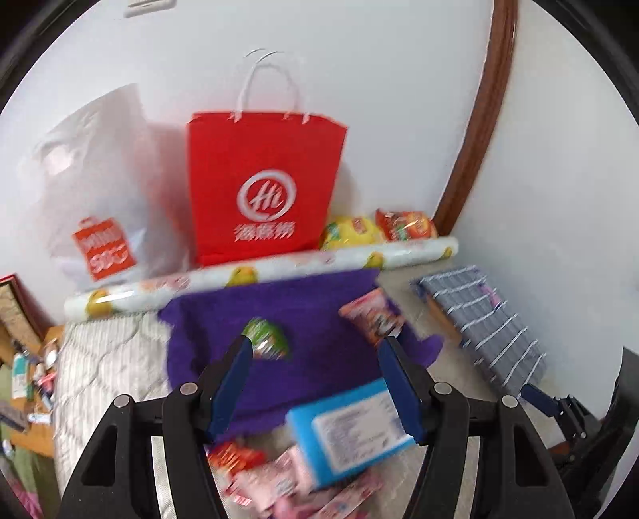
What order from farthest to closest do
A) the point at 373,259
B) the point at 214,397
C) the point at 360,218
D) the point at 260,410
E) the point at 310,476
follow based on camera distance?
the point at 360,218 > the point at 373,259 > the point at 260,410 > the point at 310,476 > the point at 214,397

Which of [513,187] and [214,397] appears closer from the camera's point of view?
[214,397]

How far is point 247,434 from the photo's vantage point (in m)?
0.214

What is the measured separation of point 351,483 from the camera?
0.204 meters

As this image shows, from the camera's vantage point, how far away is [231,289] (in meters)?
0.358

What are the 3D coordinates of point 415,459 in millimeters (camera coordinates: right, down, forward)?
(128, 231, 229)

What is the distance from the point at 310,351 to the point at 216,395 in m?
0.273

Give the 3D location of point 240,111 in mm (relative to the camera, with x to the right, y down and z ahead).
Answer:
(-125, -278, 329)

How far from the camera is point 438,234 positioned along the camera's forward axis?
2.399 feet

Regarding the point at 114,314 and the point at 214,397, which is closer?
the point at 214,397

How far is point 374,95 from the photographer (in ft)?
1.264

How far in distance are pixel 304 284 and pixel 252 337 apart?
0.453 ft

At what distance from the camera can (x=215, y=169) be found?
0.287 metres

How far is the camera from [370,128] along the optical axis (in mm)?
441

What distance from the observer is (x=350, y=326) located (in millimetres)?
377

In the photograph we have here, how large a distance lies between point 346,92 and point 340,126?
0.144 meters

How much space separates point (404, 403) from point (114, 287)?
1.311 feet

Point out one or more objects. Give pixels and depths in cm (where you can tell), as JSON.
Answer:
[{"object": "white plastic bag", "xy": [100, 180]}, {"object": "red paper bag", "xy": [264, 188], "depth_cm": 33.5}, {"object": "purple towel", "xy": [304, 343], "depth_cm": 34.2}, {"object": "green packet", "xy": [266, 339], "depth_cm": 29.2}, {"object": "pink-orange packet", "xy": [374, 319], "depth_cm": 34.5}]
